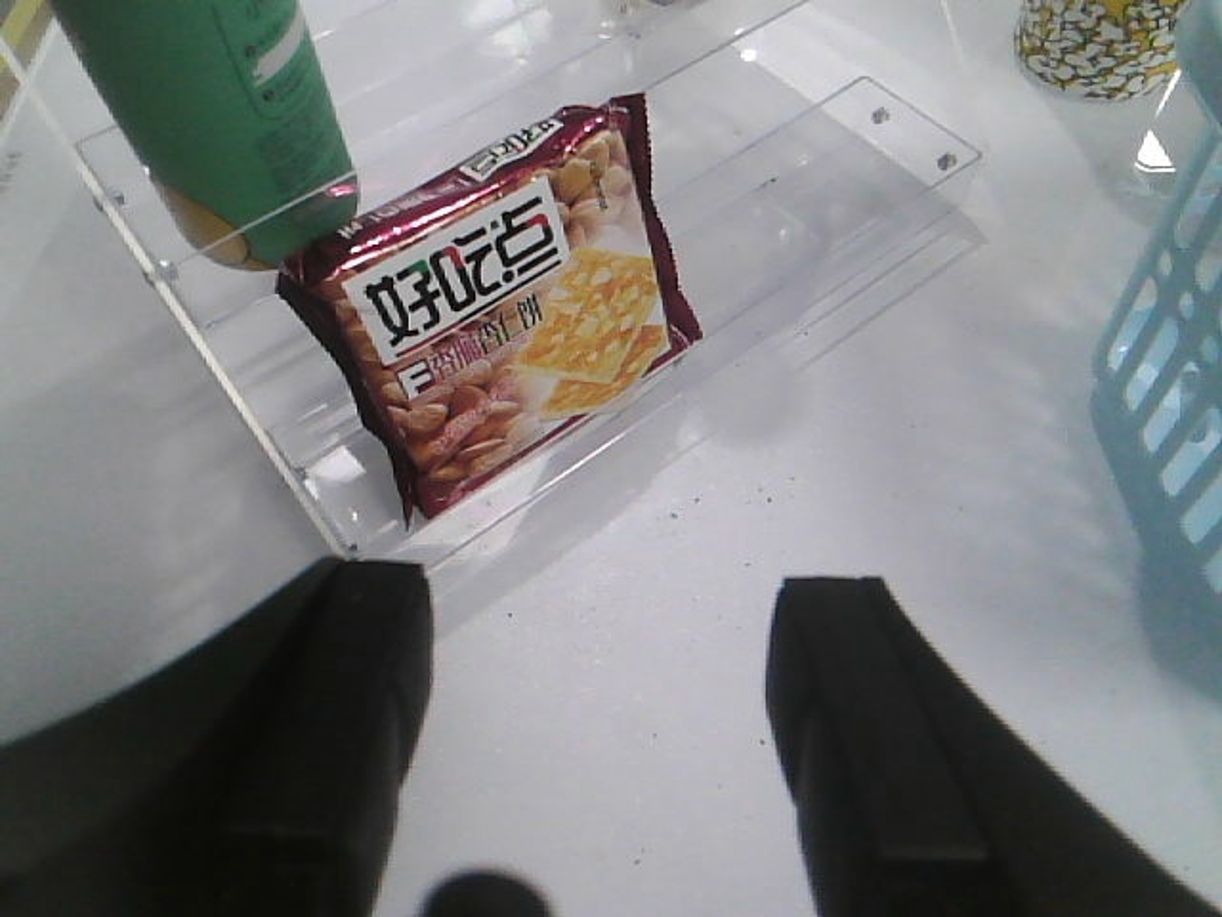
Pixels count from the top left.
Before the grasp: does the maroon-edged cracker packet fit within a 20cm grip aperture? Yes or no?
yes
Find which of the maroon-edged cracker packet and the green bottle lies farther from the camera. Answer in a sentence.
Comparing how far the maroon-edged cracker packet and the green bottle are from the camera, the farther is the maroon-edged cracker packet.
